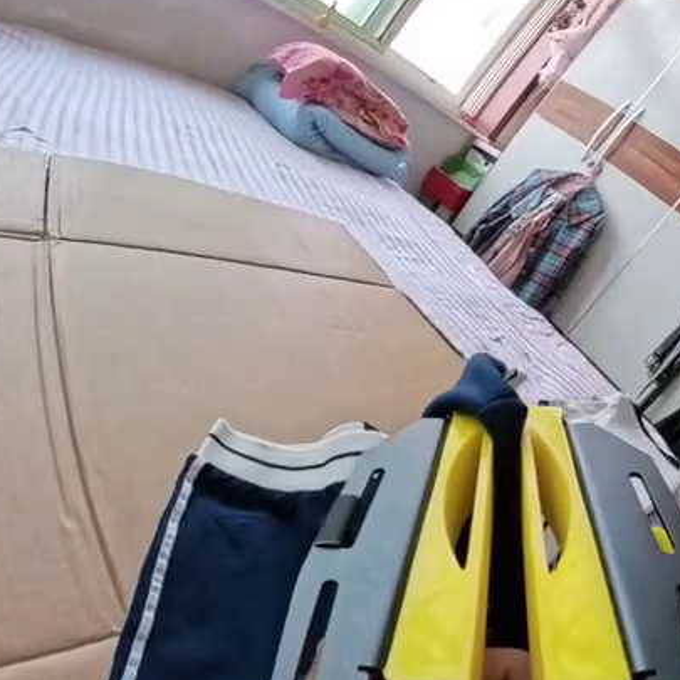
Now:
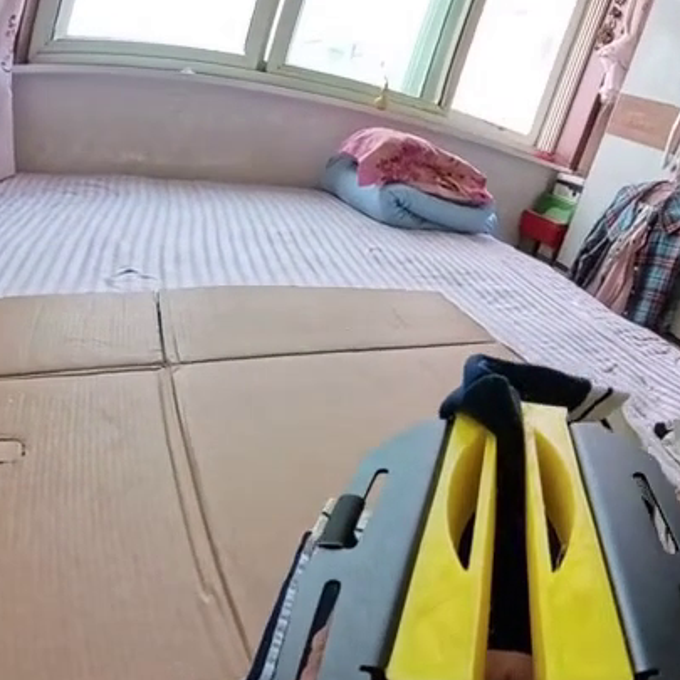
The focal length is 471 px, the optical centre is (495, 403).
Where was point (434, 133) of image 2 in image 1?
[367, 65]
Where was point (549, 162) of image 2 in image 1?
[470, 126]
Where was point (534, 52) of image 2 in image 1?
[488, 16]
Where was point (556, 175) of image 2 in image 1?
[473, 141]
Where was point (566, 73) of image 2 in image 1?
[512, 44]
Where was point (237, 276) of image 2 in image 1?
[136, 160]
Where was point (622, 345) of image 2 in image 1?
[510, 319]
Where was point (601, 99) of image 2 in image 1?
[539, 80]
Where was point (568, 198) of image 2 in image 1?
[479, 166]
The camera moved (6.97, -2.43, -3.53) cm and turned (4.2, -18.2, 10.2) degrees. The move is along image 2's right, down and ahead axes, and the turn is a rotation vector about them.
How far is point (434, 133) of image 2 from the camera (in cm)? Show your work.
Same point in image 1: (367, 65)
Lens distortion: too large to triangulate
Depth by eye ≈ 231.6 cm
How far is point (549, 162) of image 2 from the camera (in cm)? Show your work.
Same point in image 1: (470, 126)
Lens distortion: too large to triangulate
Depth by eye ≈ 297.9 cm
